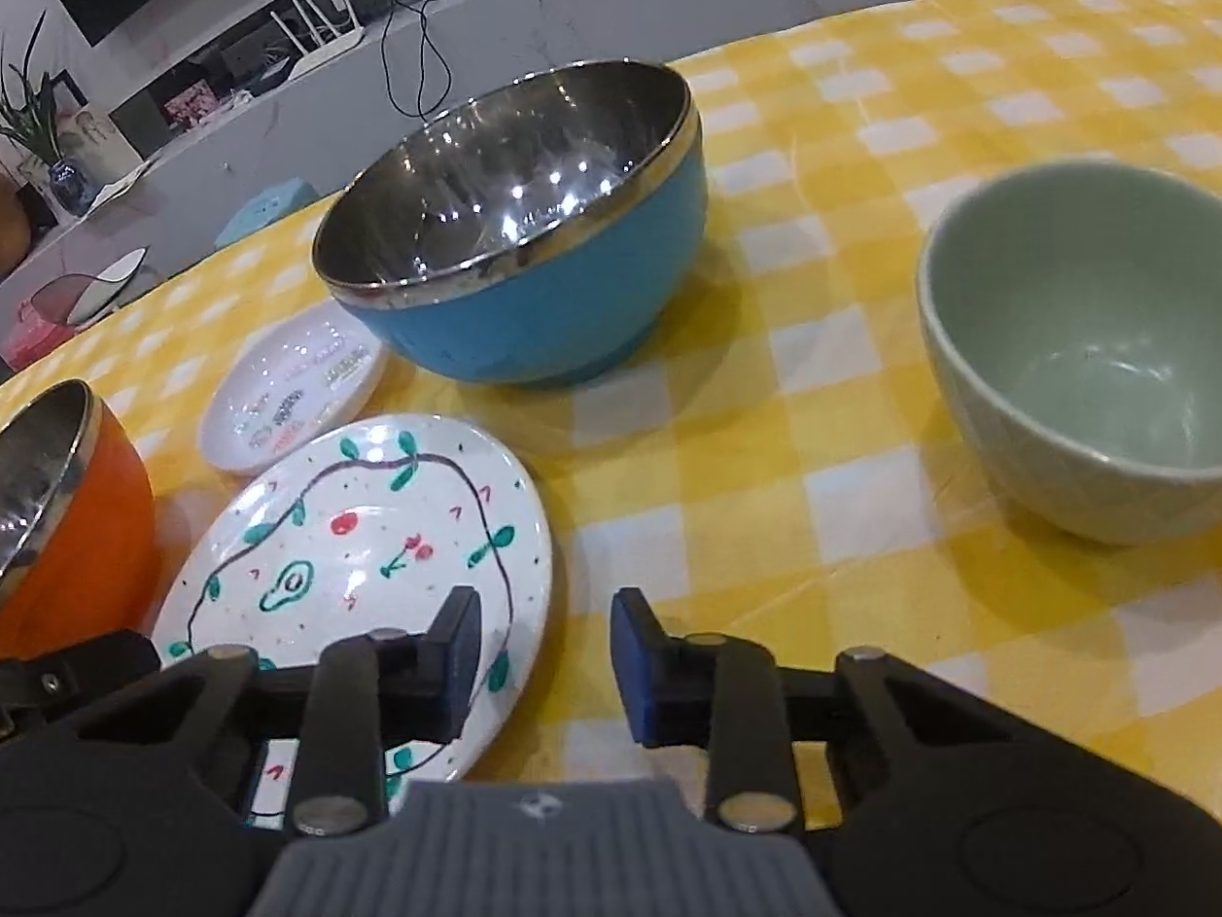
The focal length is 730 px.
The small plate at (311,370) lies at roughly 12 inches from the camera.
Comparing the blue bowl at (597,208) and the fruit-patterned plate at (360,529), the more distant object is the fruit-patterned plate.
The pale green bowl at (1127,344) appears at a camera distance of 5 inches.
